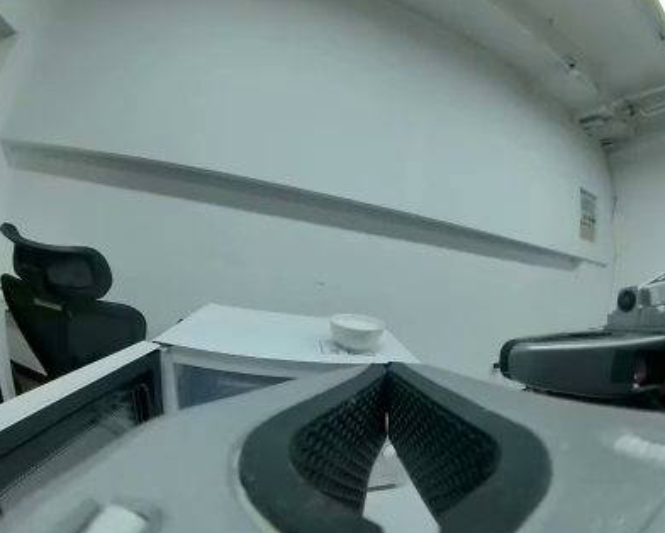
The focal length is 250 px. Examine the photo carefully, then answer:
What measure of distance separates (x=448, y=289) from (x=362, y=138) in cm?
119.0

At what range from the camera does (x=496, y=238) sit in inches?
69.26

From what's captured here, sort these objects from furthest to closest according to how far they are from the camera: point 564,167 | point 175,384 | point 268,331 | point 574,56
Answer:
point 564,167 → point 574,56 → point 268,331 → point 175,384

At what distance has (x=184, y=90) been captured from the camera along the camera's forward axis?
118.6 centimetres

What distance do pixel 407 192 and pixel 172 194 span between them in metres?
1.371

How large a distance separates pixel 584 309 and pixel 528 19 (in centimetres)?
308.4

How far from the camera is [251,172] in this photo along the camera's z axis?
1297mm

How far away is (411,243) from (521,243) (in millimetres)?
1017

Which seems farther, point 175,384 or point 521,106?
point 521,106

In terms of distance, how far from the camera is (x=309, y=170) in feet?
4.408

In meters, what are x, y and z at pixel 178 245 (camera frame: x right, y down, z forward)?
(-0.869, -0.103, 1.403)

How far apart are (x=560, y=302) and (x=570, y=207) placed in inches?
39.39

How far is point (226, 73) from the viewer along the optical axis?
3.984ft

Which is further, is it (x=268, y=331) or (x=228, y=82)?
(x=228, y=82)

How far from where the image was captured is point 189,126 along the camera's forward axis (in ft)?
3.994

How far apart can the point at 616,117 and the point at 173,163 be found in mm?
3926

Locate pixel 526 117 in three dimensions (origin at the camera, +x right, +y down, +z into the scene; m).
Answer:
(1.651, -1.304, 1.594)

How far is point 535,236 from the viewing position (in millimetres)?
1669

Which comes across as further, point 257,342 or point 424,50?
point 424,50

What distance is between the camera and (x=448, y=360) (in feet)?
5.771

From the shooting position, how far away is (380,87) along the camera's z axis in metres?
1.364

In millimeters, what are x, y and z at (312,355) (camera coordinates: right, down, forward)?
(-34, 145, 420)

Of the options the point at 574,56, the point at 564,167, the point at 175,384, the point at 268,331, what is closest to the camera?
the point at 175,384
